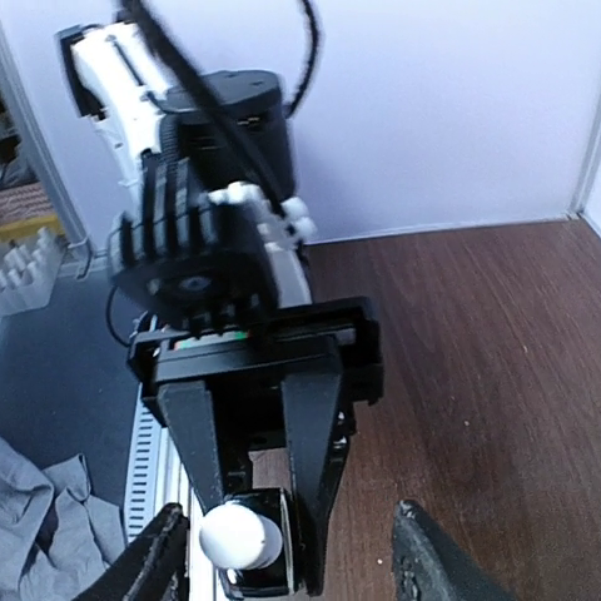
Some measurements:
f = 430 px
In which lateral direction, left or right, does the white cap at (241, 539) sit relative to the gripper?
A: right
B: left
B

